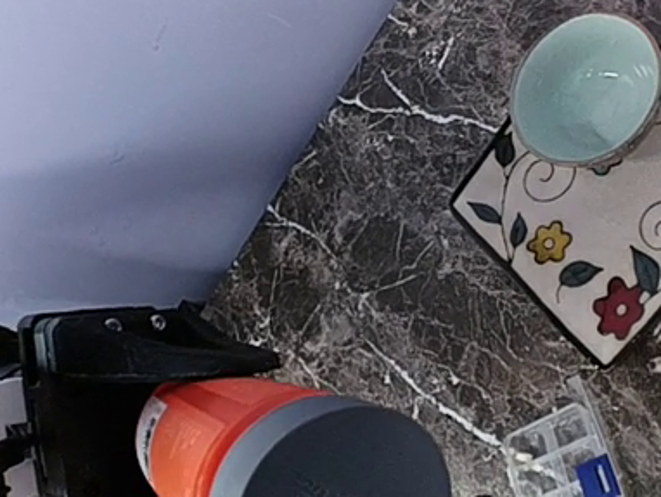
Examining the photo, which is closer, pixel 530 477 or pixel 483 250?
pixel 530 477

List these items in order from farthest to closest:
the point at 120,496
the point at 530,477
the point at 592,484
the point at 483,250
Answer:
1. the point at 483,250
2. the point at 530,477
3. the point at 592,484
4. the point at 120,496

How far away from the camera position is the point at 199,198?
2.427 feet

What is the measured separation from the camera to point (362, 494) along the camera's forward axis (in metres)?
0.110

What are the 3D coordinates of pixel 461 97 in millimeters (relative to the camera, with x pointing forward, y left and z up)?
(556, -129, 144)

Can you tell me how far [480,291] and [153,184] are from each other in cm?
42.5

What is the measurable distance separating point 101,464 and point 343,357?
380mm

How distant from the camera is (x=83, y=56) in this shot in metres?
0.593

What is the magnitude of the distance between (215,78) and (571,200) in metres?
0.437

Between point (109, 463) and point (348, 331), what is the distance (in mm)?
383

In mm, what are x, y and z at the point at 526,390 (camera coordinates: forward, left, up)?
(416, -146, -104)

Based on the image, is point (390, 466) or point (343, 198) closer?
point (390, 466)

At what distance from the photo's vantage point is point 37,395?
19.6 centimetres

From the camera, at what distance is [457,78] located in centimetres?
56.6

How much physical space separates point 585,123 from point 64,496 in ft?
1.325

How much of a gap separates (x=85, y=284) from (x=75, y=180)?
0.476 ft

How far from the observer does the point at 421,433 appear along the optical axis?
0.117m

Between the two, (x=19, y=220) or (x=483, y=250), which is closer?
(x=483, y=250)

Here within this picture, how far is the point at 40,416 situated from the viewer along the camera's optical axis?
19.4 cm

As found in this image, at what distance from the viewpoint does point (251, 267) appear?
0.725 metres

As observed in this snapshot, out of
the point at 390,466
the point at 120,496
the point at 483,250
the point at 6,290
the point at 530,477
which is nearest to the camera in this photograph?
the point at 390,466

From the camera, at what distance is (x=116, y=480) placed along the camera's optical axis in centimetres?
19.9

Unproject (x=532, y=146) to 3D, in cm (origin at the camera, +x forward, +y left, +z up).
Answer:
(39.3, -14.1, 6.9)
